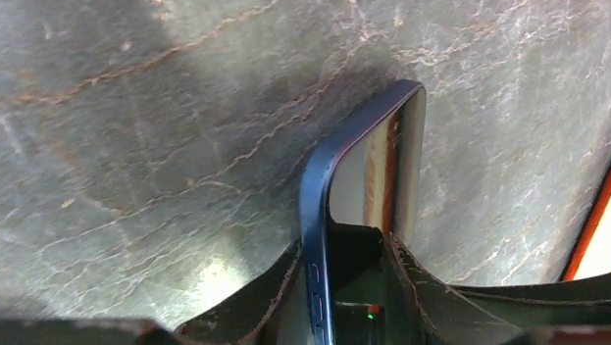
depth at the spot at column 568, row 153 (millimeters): 246
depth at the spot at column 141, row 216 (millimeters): 121
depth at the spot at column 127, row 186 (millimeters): 116
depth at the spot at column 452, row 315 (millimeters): 74
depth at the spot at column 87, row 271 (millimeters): 121
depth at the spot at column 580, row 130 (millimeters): 241
